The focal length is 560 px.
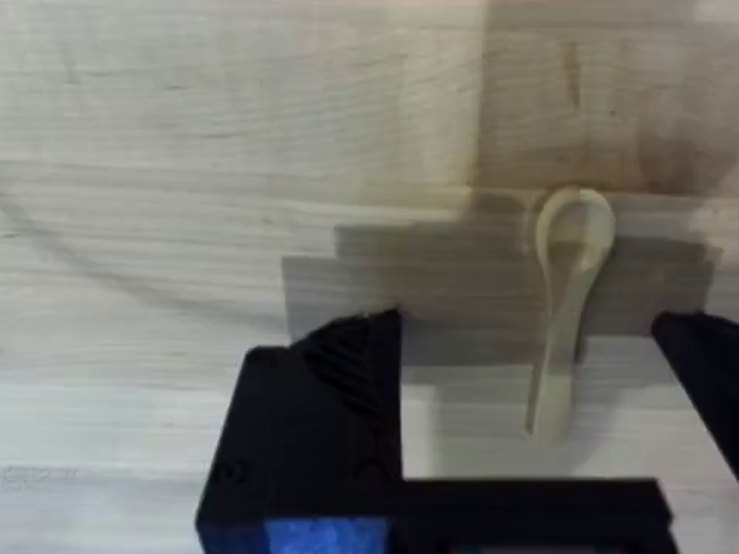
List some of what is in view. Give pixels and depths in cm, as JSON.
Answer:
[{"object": "pale wooden spoon", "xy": [565, 308], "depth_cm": 19.8}]

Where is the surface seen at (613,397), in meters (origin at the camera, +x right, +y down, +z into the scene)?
(0.098, 0.049, 0.219)

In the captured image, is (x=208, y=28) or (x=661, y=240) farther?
(x=661, y=240)

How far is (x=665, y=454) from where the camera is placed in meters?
0.23

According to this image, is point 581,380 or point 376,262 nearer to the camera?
point 376,262

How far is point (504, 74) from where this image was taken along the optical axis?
16.3cm

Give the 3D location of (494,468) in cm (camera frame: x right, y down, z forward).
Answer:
(5.5, 8.4, 24.2)

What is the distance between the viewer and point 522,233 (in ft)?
0.61

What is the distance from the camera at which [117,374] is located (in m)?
0.23

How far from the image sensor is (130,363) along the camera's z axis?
0.22 meters

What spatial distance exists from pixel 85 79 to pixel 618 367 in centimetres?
20.7

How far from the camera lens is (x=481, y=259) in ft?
0.63

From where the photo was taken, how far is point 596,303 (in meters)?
0.20

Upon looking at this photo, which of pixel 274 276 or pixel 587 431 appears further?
pixel 587 431

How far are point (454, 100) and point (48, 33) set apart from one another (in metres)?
0.12

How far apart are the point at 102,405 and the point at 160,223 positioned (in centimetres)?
9.0

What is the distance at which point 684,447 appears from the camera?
23.0 cm

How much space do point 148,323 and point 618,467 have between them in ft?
0.67
